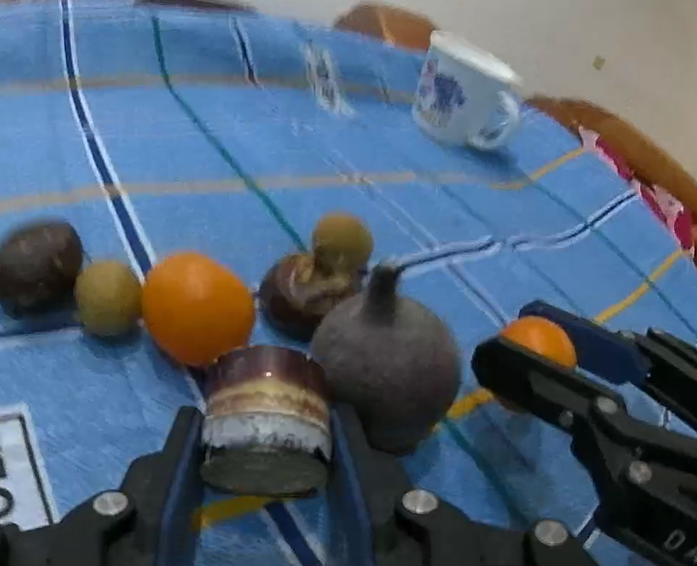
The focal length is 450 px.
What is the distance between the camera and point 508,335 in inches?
5.81

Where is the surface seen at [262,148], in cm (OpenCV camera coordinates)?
(-5.4, -8.9, 27.8)

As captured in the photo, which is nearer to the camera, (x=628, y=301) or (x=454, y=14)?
(x=628, y=301)

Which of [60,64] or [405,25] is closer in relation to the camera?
[60,64]

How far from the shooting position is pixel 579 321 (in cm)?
16.3

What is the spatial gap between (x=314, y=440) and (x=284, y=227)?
0.14 meters

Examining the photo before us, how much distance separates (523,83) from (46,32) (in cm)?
281.5

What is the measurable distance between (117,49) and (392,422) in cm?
34.2

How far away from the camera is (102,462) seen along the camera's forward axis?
4.08 inches

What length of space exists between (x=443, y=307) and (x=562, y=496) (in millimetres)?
106

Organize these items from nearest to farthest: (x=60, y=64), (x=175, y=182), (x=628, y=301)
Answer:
1. (x=175, y=182)
2. (x=60, y=64)
3. (x=628, y=301)

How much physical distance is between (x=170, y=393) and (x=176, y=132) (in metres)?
0.19

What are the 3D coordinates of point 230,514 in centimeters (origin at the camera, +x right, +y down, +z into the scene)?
(-3.1, 6.5, 10.8)

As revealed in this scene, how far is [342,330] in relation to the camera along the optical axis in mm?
128

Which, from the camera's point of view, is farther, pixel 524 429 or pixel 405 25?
pixel 405 25

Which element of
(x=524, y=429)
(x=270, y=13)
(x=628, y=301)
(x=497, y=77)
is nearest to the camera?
(x=524, y=429)

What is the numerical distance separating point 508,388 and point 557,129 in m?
0.46

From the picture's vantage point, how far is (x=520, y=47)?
7.611 ft

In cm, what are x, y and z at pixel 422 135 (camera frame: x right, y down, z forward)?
(7.7, -14.4, 41.9)

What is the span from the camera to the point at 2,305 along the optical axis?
124mm

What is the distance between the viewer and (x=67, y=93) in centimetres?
25.7

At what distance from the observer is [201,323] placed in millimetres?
126

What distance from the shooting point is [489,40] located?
90.10 inches
